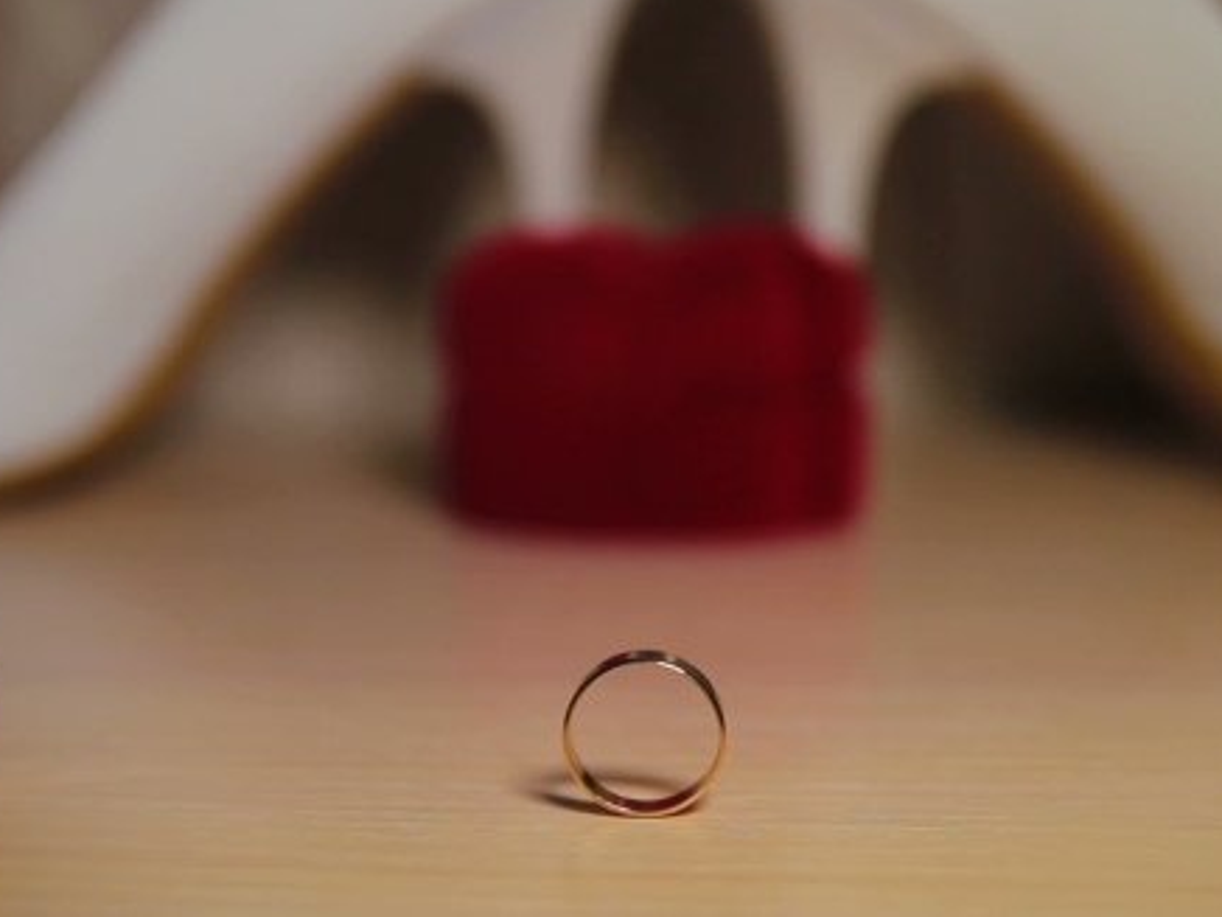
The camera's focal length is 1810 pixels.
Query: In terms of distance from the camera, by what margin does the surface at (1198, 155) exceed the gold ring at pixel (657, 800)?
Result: Depth difference is 0.120 meters.
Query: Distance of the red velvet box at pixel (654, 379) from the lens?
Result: I'd estimate 0.291 meters.
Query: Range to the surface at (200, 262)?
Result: About 0.312 meters.
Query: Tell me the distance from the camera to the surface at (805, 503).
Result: Estimated at 0.311 meters.
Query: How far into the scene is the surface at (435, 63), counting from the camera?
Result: Roughly 0.314 meters.
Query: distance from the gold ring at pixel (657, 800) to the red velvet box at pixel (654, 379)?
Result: Close to 0.113 meters.
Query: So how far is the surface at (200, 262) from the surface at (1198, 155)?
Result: Roughly 0.172 meters.
